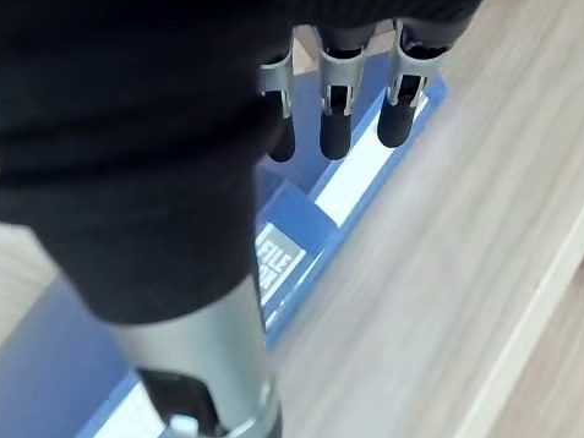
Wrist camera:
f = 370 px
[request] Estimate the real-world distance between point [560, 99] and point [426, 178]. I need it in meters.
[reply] They're about 0.073 meters apart.
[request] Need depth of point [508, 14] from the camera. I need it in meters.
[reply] Estimated at 0.247 meters.
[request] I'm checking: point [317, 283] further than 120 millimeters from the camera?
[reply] Yes.
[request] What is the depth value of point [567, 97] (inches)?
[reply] Its depth is about 7.3 inches.
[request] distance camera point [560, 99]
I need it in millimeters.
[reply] Roughly 188 millimeters.
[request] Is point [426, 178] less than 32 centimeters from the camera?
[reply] Yes.
